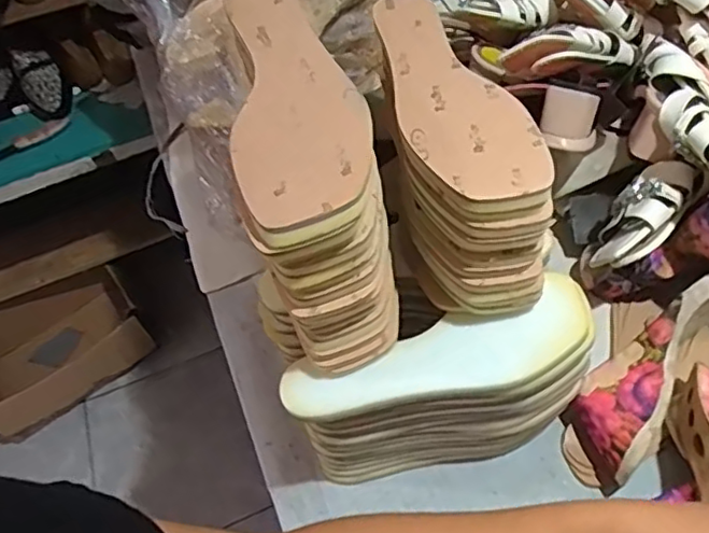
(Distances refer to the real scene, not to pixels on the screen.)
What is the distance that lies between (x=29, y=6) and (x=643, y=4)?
0.969 m

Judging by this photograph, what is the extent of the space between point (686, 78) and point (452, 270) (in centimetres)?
35.2

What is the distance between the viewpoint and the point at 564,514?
1.166 ft

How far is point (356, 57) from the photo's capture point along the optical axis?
2.310 ft

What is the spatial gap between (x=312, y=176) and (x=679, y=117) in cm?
38.0

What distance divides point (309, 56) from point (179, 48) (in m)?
0.336

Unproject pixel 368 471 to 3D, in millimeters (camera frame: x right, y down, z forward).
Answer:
(15, 189, 619)

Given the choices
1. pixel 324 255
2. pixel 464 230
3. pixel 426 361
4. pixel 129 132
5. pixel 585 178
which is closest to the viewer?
pixel 324 255

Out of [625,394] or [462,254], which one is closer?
[462,254]

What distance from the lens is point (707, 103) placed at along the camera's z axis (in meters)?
0.570

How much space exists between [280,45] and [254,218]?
15.1cm

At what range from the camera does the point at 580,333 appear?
49.3 cm

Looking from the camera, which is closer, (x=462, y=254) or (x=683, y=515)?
(x=683, y=515)

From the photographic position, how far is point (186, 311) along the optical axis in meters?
1.732

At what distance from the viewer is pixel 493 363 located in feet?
1.622

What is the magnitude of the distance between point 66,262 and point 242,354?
1.078 m

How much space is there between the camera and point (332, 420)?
510mm

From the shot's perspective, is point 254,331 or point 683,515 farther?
point 254,331

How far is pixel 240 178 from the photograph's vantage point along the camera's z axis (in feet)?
1.268

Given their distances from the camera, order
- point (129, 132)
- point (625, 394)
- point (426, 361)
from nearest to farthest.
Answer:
point (426, 361), point (625, 394), point (129, 132)

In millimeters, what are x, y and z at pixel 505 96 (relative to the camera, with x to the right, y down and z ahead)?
(108, -122, 452)

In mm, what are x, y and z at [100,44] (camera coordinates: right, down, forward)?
(-471, -416, 1247)

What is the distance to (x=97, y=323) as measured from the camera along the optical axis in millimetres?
1796
